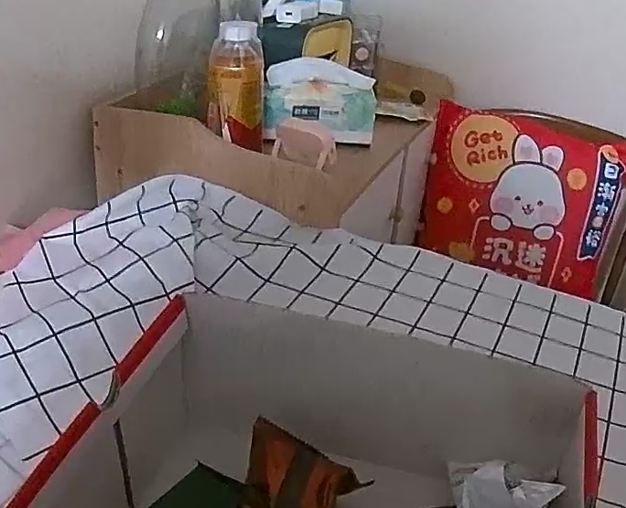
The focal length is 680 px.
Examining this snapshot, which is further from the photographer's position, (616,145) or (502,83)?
(502,83)

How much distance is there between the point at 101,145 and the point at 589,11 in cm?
83.1

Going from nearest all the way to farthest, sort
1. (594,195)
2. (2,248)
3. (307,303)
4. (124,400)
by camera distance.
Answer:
(124,400)
(307,303)
(2,248)
(594,195)

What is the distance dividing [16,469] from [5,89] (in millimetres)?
439

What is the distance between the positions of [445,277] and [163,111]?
1.256 feet

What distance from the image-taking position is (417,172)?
1107 mm

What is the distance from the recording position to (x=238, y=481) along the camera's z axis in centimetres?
41.8

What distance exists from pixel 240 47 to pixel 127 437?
0.506 m

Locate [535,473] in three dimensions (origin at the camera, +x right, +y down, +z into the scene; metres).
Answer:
(0.147, 0.144, 0.420)

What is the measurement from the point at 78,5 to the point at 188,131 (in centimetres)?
21.5

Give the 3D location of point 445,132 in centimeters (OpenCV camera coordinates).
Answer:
(21.9, -21.1, 114.2)

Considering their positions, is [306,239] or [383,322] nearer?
[383,322]

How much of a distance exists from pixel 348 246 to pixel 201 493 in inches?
13.86

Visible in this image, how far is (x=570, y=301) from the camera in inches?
26.47

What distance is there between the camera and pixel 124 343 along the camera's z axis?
1.817 ft

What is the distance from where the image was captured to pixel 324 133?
823 mm

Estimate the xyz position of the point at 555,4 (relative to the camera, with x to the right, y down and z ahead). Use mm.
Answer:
(407, -458, 1104)

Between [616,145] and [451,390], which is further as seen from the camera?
[616,145]

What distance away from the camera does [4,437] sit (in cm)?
44.9

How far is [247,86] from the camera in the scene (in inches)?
30.49

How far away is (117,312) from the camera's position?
1.869 feet

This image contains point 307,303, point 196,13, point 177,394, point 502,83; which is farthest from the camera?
point 502,83

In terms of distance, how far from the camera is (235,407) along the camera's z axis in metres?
0.472
